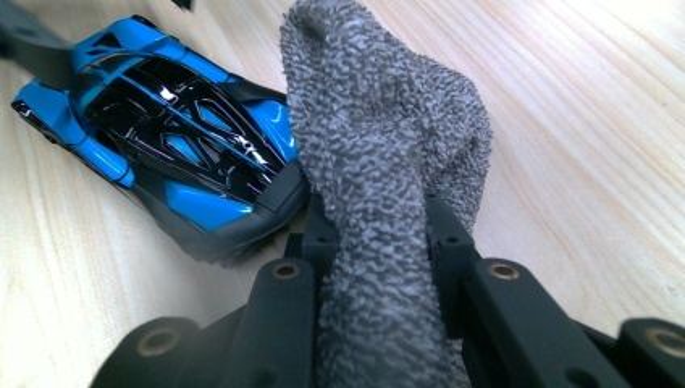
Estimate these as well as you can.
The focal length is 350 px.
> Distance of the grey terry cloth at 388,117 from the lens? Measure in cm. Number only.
9.3
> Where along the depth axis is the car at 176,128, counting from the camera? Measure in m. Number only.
0.130
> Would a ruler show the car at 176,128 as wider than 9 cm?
No.
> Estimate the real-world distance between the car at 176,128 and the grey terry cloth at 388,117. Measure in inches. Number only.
3.3
